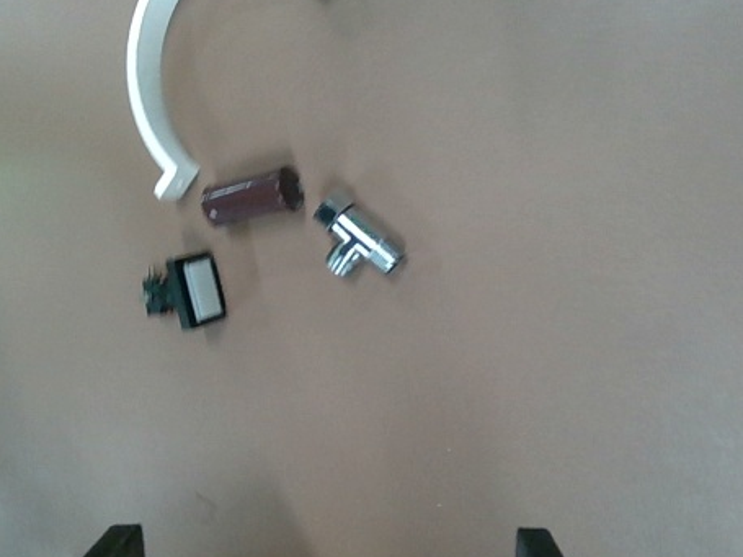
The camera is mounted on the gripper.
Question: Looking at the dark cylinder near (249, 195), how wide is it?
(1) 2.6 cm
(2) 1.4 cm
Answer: 1

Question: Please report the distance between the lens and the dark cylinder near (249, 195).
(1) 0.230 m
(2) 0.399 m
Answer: 2

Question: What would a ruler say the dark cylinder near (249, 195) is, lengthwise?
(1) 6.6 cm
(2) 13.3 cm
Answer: 1

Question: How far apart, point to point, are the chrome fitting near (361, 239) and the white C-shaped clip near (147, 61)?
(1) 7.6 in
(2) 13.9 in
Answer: 1

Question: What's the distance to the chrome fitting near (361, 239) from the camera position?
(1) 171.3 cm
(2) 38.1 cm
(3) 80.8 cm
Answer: 2

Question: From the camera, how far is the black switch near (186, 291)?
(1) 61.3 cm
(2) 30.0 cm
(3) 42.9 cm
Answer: 3

